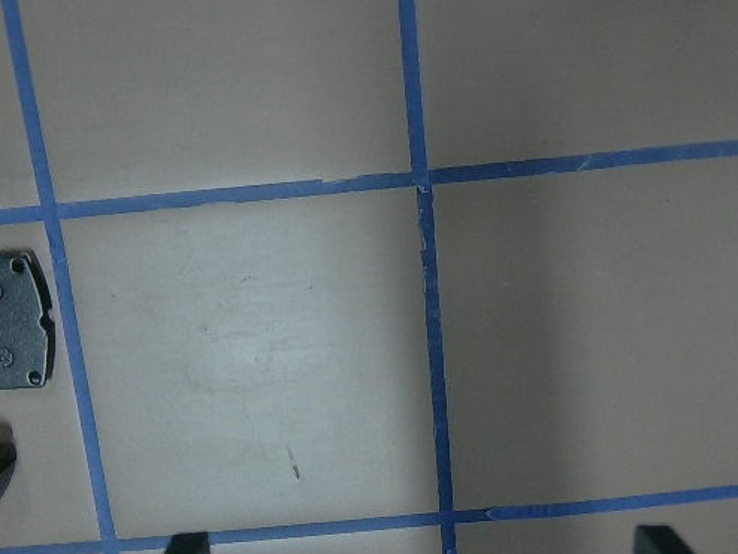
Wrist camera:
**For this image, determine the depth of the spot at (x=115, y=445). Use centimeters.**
Looks like 47.6 cm.

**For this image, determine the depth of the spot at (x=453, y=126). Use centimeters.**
Looks like 43.8 cm.

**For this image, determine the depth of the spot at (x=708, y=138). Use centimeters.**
Looks like 44.0 cm.

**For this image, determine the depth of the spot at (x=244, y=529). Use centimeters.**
Looks like 48.8 cm.

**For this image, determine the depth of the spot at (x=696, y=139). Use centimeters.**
Looks like 44.0 cm.

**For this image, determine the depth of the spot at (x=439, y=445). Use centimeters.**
Looks like 47.7 cm.

